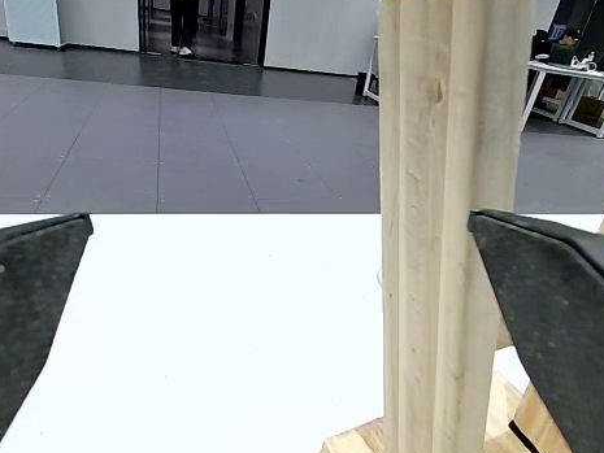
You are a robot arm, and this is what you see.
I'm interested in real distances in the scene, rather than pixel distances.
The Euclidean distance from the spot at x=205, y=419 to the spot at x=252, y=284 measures 13 cm.
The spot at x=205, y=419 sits 24 cm from the camera.
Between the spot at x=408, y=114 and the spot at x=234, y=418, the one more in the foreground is the spot at x=408, y=114.
